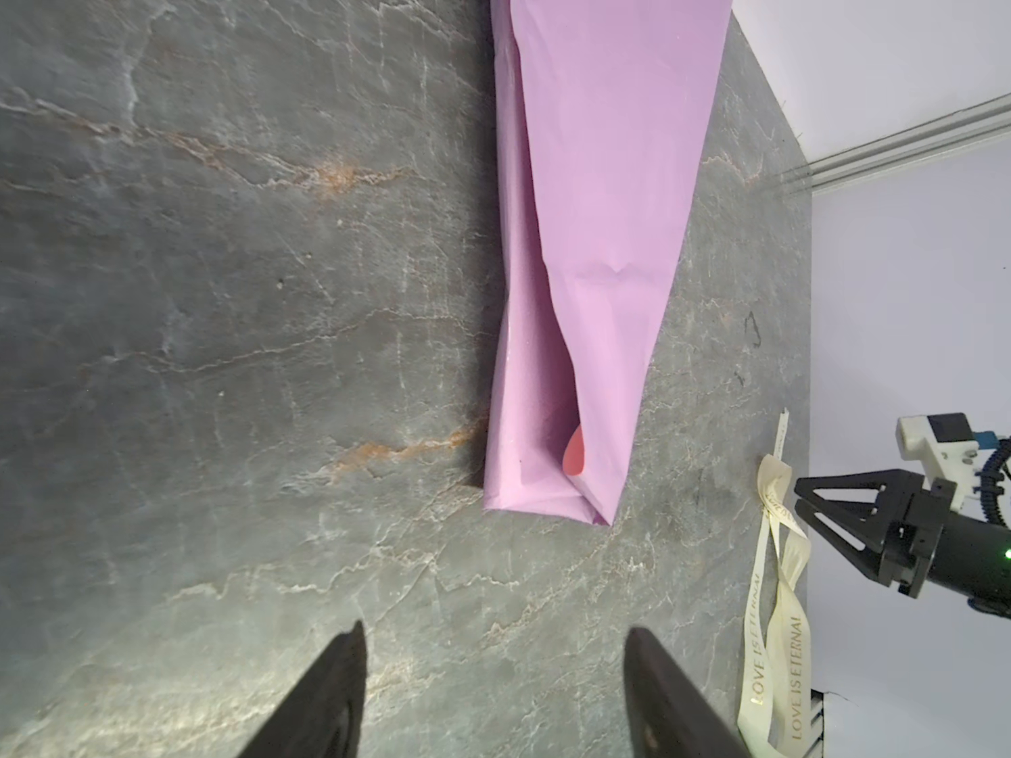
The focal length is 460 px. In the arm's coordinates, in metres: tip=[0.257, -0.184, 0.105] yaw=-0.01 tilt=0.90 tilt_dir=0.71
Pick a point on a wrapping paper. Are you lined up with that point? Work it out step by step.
Wrapping paper: pixel (604, 69)
Where the gripper would land if lowered straight down: (481, 662)
Error right in the image ≈ 0.135 m
Error up in the image ≈ 0.221 m
Image right, in the arm's axes = (cos(yaw), sin(yaw)) = (cos(-0.01), sin(-0.01)) = (1.000, -0.010)
Image up, in the arm's axes = (-sin(yaw), cos(yaw)) = (0.010, 1.000)
Move = error right * image right + error up * image up = 0.135 * (1.000, -0.010) + 0.221 * (0.010, 1.000) = (0.137, 0.220) m
Target = tip + move = (0.257, -0.184) + (0.137, 0.220) = (0.394, 0.036) m
Length of the move = sqrt(0.137^2 + 0.220^2) = 0.259 m
Lined up (within 0.02 m)? 0.259 >= 0.02, so no
